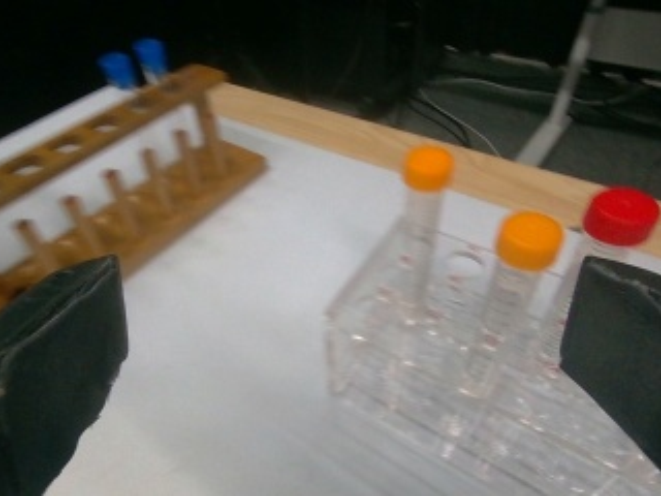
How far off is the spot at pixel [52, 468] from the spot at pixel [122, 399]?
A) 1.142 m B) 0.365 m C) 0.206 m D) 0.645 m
C)
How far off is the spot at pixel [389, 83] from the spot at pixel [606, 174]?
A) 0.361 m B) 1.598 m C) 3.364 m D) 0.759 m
D)
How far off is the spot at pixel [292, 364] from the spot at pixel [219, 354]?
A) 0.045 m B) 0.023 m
A)
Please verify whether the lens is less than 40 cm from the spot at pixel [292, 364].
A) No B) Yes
B)
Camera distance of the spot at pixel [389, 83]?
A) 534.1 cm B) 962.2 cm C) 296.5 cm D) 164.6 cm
D)
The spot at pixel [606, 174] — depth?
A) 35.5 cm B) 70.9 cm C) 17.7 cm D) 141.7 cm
D)
